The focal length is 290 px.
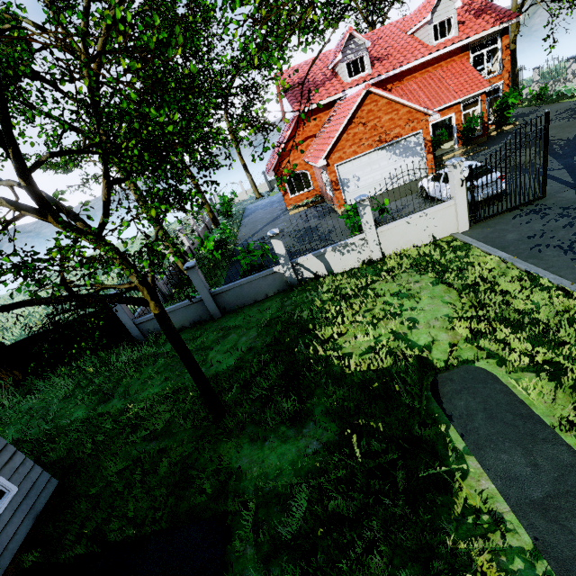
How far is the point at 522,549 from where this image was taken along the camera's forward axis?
133 inches

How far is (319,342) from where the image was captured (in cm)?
746

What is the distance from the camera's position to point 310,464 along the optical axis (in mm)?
5031

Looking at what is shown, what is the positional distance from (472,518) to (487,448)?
1079 mm

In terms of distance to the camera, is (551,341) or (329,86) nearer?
(551,341)

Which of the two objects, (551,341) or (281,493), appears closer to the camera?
(281,493)

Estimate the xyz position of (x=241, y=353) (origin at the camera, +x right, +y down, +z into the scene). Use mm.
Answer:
(-1386, 1951, 8609)

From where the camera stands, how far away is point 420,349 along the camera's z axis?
21.0 feet

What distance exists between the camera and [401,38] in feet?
68.6

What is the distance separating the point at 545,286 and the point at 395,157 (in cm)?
1229

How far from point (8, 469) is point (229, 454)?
4.39 meters

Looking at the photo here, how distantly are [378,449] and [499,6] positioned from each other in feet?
95.4

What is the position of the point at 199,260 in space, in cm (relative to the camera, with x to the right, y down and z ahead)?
(-619, -192, 2009)

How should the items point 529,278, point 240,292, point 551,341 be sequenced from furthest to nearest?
point 240,292, point 529,278, point 551,341

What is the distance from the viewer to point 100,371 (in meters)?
10.8

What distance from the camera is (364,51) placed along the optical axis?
19.2 metres

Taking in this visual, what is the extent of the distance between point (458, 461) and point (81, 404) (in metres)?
10.6

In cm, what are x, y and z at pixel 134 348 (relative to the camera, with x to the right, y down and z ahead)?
(-589, 233, 1105)

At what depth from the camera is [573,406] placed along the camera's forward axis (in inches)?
179

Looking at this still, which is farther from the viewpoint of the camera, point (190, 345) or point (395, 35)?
point (395, 35)

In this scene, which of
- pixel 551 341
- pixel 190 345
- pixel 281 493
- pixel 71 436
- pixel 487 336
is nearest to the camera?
pixel 281 493

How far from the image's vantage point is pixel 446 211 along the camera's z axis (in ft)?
34.2

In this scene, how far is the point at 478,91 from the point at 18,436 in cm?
2878
